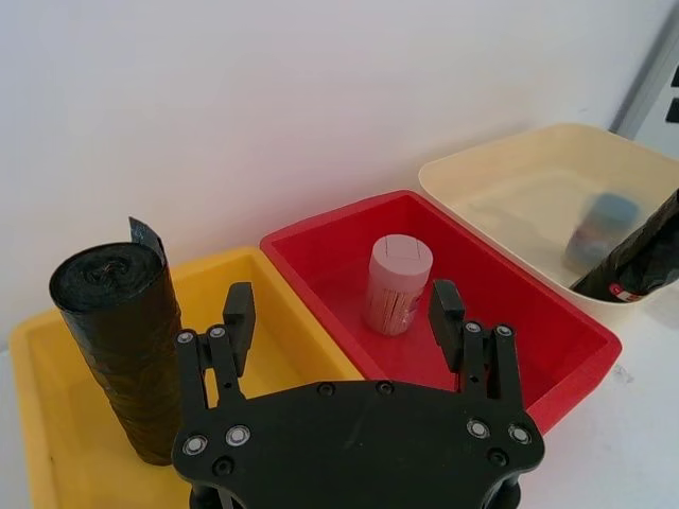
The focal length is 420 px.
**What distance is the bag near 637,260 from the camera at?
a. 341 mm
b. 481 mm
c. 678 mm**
a.

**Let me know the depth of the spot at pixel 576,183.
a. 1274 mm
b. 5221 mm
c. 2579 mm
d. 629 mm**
d.

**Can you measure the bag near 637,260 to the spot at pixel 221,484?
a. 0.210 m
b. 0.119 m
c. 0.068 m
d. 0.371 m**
d.

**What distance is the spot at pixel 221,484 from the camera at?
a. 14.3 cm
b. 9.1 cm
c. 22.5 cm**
b.

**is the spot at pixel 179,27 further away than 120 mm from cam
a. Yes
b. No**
a.

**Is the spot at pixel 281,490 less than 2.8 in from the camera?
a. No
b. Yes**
a.

